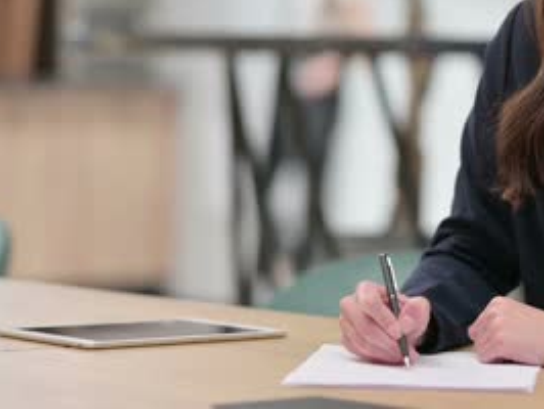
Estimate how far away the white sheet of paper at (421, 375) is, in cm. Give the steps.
Edges: (297, 365), (539, 370)
Actual size ≈ 23.6 cm
Size in the image = √((539 - 297)² + (370 - 365)²) = 242 px
Focal length ≈ 2080 px
Depth = focal length × actual size / size in the image = 2080 × 23.6 / 242 = 202.8 cm
